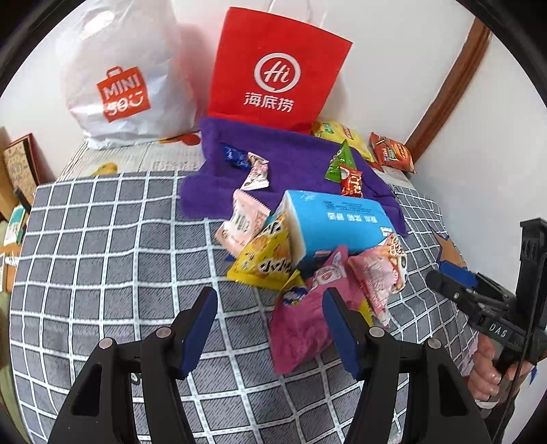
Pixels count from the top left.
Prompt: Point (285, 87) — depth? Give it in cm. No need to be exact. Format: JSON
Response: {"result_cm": 32}

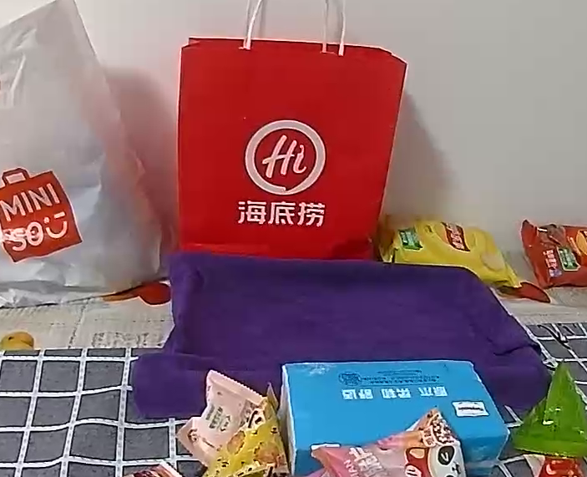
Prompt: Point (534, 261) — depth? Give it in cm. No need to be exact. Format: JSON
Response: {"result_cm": 69}

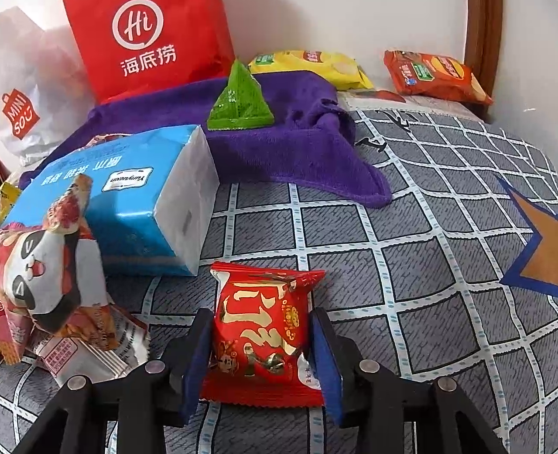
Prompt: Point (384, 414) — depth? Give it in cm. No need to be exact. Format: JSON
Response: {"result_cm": 5}

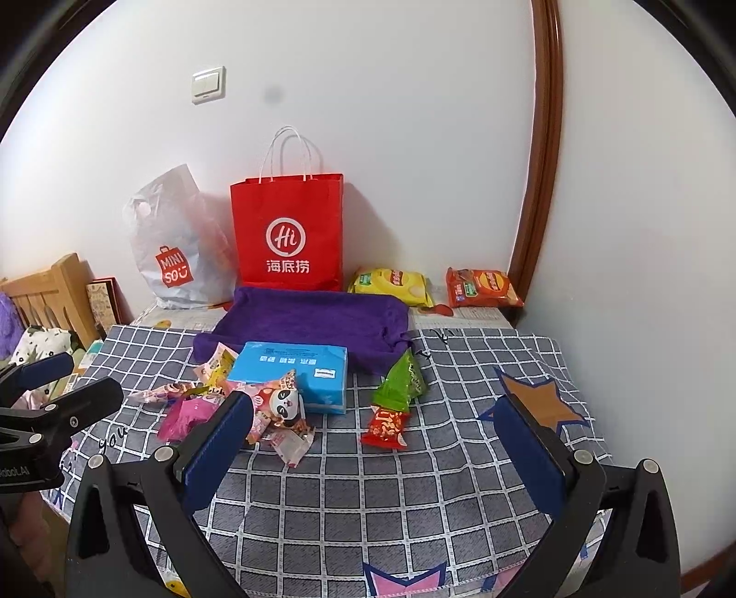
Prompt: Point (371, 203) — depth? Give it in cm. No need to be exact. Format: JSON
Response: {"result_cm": 62}

